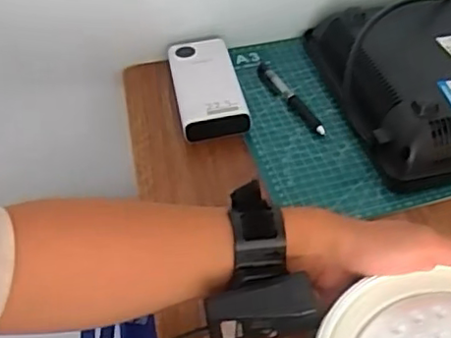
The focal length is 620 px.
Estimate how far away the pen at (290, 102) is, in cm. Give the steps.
Opposite edges: (258, 67), (325, 135)
True span parallel to the image plane ≈ 10.4 cm
Span in pixels = √((325 - 258)² + (135 - 67)²) = 95 px
Distance = focal length × true span / span in pixels = 620 × 10.4 / 95 = 67.9 cm
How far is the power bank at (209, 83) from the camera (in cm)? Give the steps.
Opposite edges: (200, 39), (220, 138)
True span parallel to the image plane ≈ 10.8 cm
Span in pixels = √((220 - 200)² + (138 - 39)²) = 101 px
Distance = focal length × true span / span in pixels = 620 × 10.8 / 101 = 66.3 cm
